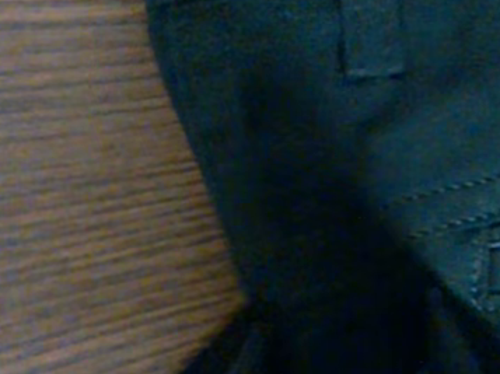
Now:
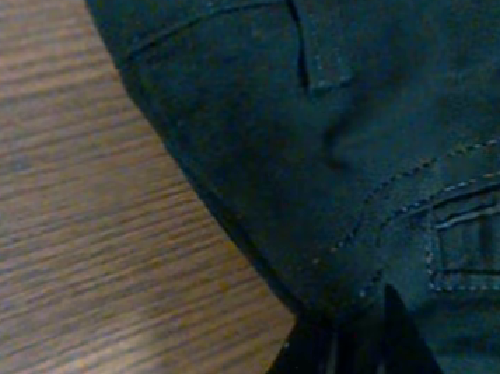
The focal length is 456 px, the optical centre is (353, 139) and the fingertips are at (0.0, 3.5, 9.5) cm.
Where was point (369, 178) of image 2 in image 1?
[410, 182]
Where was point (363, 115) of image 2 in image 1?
[409, 112]
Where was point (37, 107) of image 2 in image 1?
[47, 38]
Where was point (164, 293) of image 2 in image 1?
[164, 284]
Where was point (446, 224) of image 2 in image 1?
[499, 244]
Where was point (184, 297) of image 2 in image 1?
[187, 291]
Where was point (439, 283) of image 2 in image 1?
[482, 302]
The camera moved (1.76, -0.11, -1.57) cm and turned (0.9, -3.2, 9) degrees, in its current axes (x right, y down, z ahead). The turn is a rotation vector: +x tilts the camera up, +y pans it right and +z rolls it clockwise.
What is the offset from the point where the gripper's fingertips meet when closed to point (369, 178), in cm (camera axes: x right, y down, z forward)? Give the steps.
Match in image 1: (410, 182)
Lens distortion: small
Without the rotation = (410, 182) rotated by (-0.9, 3.2, -9) degrees = (443, 178)
Disparity in x = 443 - 369 = 74 px
Pixels from centre = 443 - 353 = 90 px
Depth = (focal length * move right - pixels from centre * move ahead) / disparity = (456 * 1.76 - 90 * (-1.57)) / 74 = (802.56 - (-141.3)) / 74 = 943.86 / 74 = 12.8 cm
Right of the camera = (x - centre x) * depth / focal length = (369 - 353) * 12.8 / 456 = 0.4 cm
Down from the camera = (y - centre y) * depth / focal length = (178 - 139) * 12.8 / 456 = 1.1 cm
Offset = (right, down, depth) - fingertips = (0.4, 1.1, 12.8) - (0.0, 3.5, 9.5) = (0.4, -2.4, 3.3) cm
Would the fingertips close on that exact spot? no
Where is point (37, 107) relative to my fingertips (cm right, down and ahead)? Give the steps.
Match in image 1: (47, 38)
Lens distortion: small
Without the rotation = (47, 38) rotated by (-0.9, 3.2, -9) degrees = (72, 94)
Disparity in x = 72 - 37 = 35 px
Pixels from centre = 72 - 353 = -281 px
Depth = (focal length * move right - pixels from centre * move ahead) / disparity = (456 * 1.76 - (-281) * (-1.57)) / 35 = (802.56 - 441.17) / 35 = 361.39 / 35 = 10.3 cm
Right of the camera = (x - centre x) * depth / focal length = (37 - 353) * 10.3 / 456 = -7.1 cm
Down from the camera = (y - centre y) * depth / focal length = (107 - 139) * 10.3 / 456 = -0.7 cm
Offset = (right, down, depth) - fingertips = (-7.1, -0.7, 10.3) - (0.0, 3.5, 9.5) = (-7.1, -4.2, 0.8) cm
Would the fingertips close on that exact spot? no
